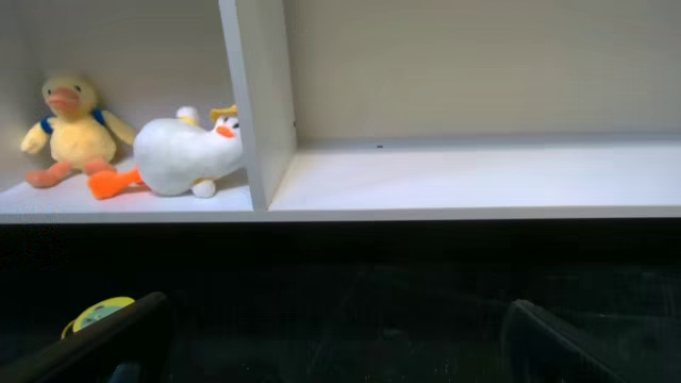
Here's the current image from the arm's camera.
<question>Relative to the yellow plush duck at pixel (75, 131), is steering to the right a move toward or away from it? Format: JSON</question>
<answer>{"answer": "away from"}</answer>
<question>Putting the white duck at pixel (187, 155) and the yellow plush duck at pixel (75, 131) in a lunchbox without changing their sideways order in the image, on which side does the yellow plush duck at pixel (75, 131) end up: right or left? Format: JSON</question>
<answer>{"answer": "left"}</answer>
<question>If this image were displayed normally, would the white duck at pixel (187, 155) show up on the left or right half? Format: JSON</question>
<answer>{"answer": "left"}</answer>
